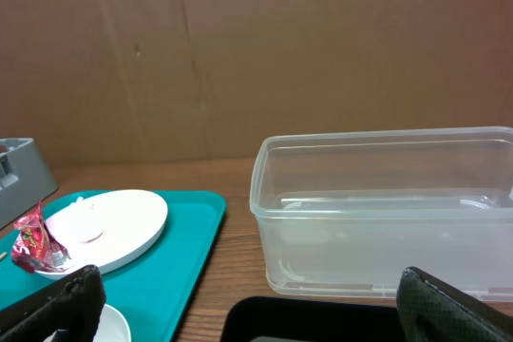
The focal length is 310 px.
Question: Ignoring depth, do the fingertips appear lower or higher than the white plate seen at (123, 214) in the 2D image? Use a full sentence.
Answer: The fingertips are lower in the 2D image.

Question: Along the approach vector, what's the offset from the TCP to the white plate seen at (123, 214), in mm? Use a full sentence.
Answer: Along the tool axis, the white plate seen at (123, 214) sits beyond the tool tip by 325 mm.

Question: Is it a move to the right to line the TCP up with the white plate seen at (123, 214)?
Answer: no

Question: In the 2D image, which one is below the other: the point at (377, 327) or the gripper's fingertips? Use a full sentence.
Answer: The point at (377, 327) appears below the gripper's fingertips in the 2D image.

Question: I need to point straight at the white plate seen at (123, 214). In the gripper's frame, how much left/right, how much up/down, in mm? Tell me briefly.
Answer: It's 193 mm to the left and 185 mm down.

